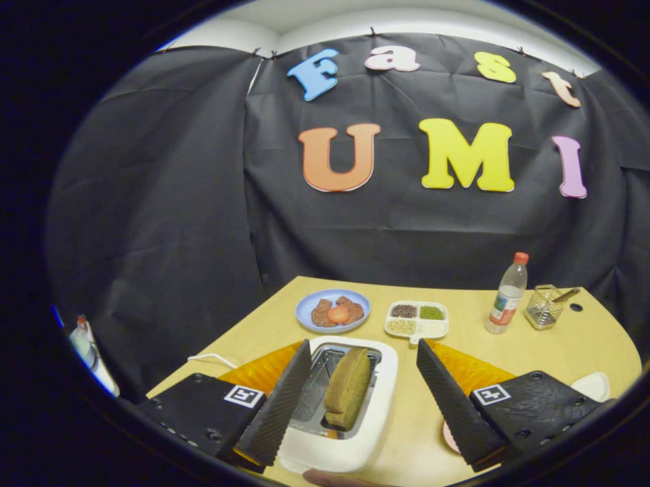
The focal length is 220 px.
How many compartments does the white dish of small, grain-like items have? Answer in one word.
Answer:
Four
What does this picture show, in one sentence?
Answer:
A two-fingered gripper is held over a light wooden table with food, dishes and a bottle on it, in front of a black curtain decorated with colorful letters.
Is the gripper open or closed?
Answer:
It is open.
Looking at this photo, is the point at pixel <508, 295> or the point at pixel <379, 406> farther from where the picture was taken? Reply in plain English.
Answer:
The point at pixel <508, 295>, it's more distant.
